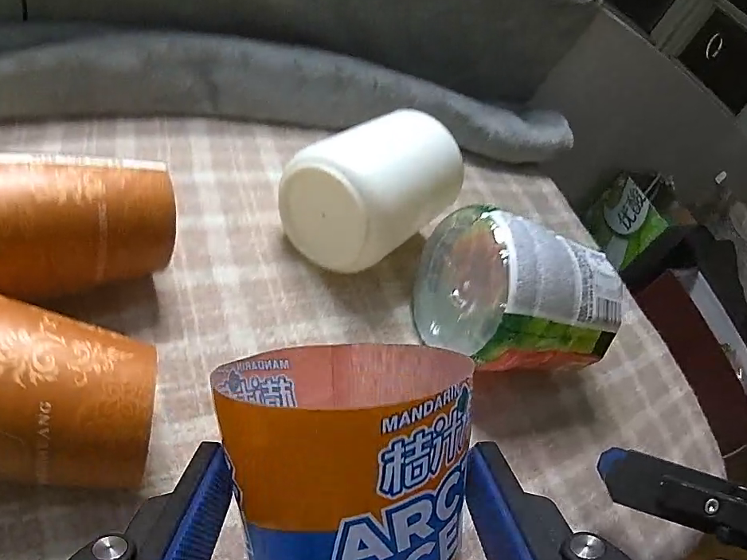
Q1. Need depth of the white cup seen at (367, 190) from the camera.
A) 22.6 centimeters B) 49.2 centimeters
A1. A)

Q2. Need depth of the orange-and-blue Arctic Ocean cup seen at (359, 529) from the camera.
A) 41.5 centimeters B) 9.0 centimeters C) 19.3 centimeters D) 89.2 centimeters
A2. B)

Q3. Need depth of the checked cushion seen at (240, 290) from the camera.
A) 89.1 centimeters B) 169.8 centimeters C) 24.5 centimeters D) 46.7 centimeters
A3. C)

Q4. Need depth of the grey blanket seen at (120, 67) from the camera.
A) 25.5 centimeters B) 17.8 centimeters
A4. A)

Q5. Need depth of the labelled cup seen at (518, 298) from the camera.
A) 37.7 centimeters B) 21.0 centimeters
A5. B)

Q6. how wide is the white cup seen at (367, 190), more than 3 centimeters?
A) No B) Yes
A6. B)

